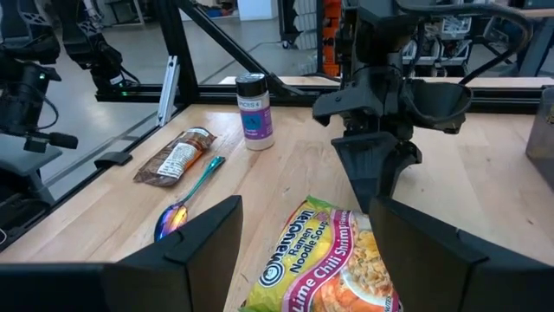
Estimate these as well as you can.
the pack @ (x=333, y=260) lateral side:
right
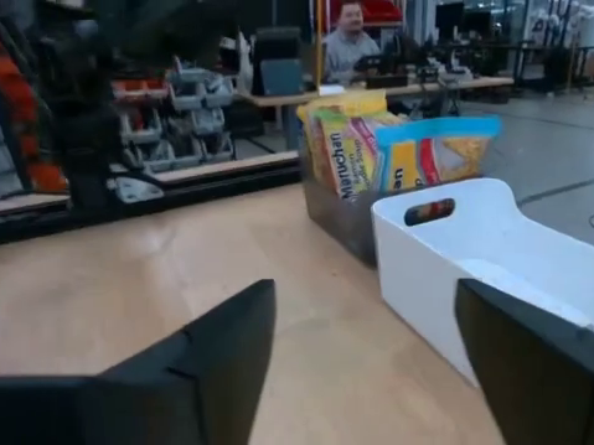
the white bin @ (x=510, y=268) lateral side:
right
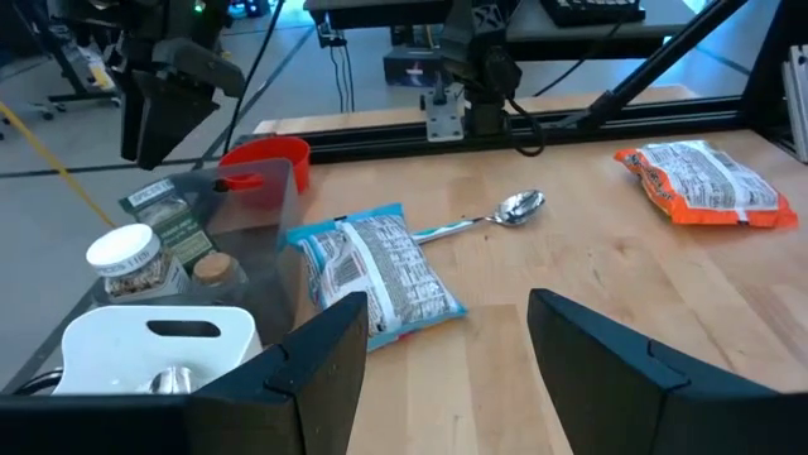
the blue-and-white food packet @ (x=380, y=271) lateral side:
left
